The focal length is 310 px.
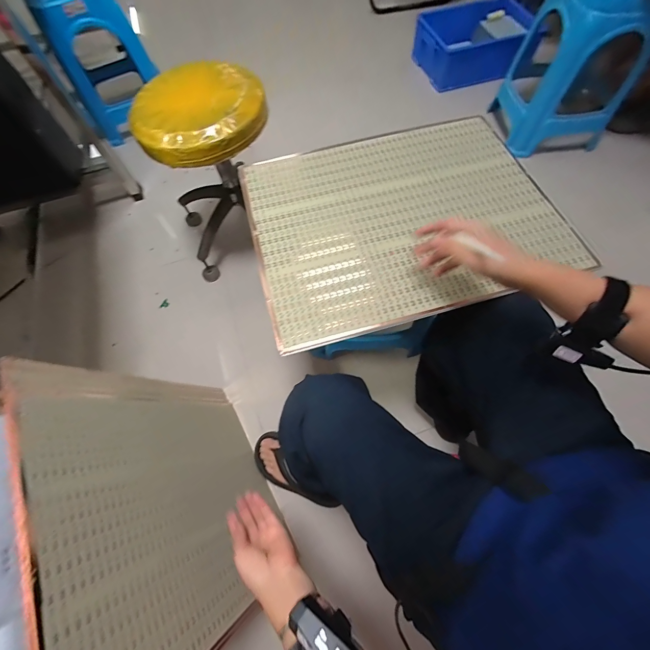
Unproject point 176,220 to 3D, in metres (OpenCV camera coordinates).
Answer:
(-0.660, -0.465, 1.369)

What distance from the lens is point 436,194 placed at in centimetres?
56.5

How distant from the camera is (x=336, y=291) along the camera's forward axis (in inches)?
19.34

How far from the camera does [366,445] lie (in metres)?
0.405

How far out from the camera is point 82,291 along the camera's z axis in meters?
1.033

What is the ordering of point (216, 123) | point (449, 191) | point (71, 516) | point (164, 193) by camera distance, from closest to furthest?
point (71, 516) → point (449, 191) → point (216, 123) → point (164, 193)

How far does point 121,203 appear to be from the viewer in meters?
1.217

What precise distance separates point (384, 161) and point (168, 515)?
73.1cm

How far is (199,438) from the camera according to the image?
642 mm

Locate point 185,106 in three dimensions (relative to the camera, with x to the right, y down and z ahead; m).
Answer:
(-0.313, -0.493, 0.695)

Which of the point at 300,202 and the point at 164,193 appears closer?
the point at 300,202

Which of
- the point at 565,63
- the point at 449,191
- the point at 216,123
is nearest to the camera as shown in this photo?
the point at 449,191

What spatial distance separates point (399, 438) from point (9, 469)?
471 mm

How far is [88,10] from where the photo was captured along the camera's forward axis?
1084 mm

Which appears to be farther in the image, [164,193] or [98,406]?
[164,193]

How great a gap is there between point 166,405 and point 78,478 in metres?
0.208

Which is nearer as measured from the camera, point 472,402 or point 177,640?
point 177,640

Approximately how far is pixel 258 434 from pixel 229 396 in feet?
0.471

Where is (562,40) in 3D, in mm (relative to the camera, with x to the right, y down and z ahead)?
(760, -910, 986)

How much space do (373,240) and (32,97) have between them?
48.02 inches

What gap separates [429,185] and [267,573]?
2.132 ft

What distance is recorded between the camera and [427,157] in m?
0.604

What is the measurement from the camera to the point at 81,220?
115.9 centimetres
